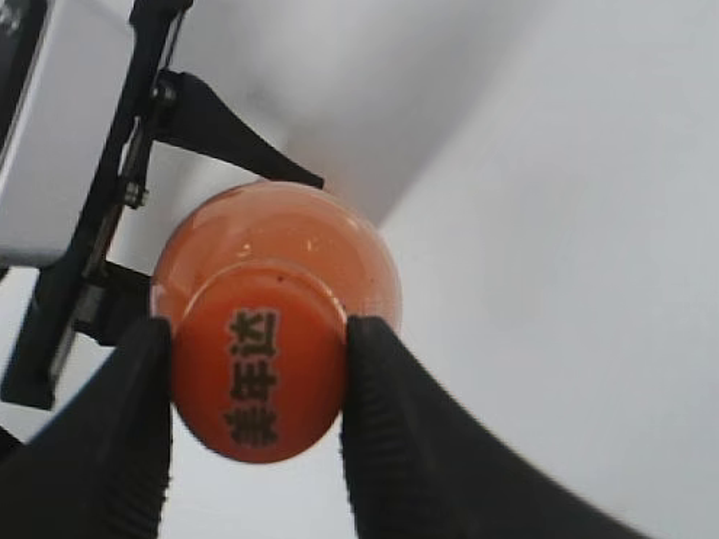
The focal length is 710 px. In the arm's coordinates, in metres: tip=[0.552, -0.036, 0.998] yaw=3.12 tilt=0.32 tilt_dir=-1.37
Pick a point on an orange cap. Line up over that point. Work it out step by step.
Orange cap: pixel (257, 365)
Where the gripper would land: (261, 374)
Offset right in the image ≈ 0.000 m
Offset up in the image ≈ 0.005 m
Image right, in the arm's axes = (cos(yaw), sin(yaw)) = (cos(3.12), sin(3.12)) = (-1.000, 0.022)
Image up, in the arm's axes = (-sin(yaw), cos(yaw)) = (-0.022, -1.000)
Move = offset right × image right + offset up × image up = 0.000 × (-1.000, 0.022) + 0.005 × (-0.022, -1.000) = (0.000, -0.005) m
Target = tip + move = (0.552, -0.036) + (0.000, -0.005) = (0.552, -0.041) m
Length of the move = √(0.000² + (-0.005)²) = 0.005 m
Lined up to begin with (within 0.02 m)? 0.005 < 0.02, so yes
